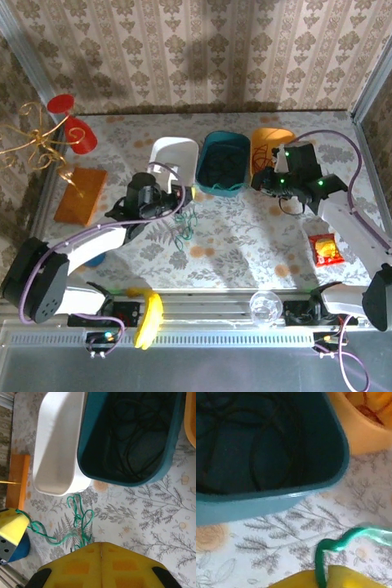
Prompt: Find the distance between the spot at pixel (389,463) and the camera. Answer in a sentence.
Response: It's 39.7 centimetres away.

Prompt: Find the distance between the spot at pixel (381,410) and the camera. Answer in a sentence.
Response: It's 41.6 centimetres away.

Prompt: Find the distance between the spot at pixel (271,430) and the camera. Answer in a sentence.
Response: It's 32.5 centimetres away.

